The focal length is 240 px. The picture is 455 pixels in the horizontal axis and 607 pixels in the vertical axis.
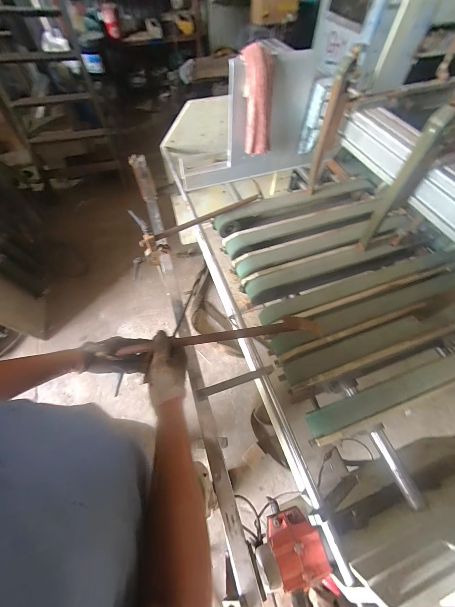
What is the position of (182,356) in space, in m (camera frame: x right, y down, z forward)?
(-0.080, 0.095, 0.430)

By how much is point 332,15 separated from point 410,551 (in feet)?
9.729

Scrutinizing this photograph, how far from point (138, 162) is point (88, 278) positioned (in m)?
1.225

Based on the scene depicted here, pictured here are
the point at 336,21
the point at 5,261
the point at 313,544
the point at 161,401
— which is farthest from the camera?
the point at 336,21

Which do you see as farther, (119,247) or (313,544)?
(119,247)

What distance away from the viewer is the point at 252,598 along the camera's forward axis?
0.359m

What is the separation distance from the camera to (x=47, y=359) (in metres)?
0.450

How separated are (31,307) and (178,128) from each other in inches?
53.05

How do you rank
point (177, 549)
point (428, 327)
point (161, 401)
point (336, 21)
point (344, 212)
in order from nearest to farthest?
1. point (177, 549)
2. point (161, 401)
3. point (428, 327)
4. point (344, 212)
5. point (336, 21)

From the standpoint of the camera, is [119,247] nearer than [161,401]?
No

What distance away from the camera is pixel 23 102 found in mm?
1826

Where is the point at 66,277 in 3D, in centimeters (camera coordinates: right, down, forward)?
(-120.8, -19.6, 181.0)

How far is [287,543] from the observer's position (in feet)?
1.407

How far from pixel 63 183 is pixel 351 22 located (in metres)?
2.734

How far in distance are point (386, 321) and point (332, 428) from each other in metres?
0.282

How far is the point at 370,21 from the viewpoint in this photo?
1.591 m

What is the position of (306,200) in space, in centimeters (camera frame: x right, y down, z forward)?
(26.3, -34.3, 80.4)

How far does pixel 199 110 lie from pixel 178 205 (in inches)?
17.23

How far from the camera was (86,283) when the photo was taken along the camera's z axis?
1.861 m

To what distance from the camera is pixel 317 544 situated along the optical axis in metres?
0.428

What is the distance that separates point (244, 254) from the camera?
66.4cm

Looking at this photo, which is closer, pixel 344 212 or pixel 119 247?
pixel 344 212

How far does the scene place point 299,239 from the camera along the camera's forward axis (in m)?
0.695
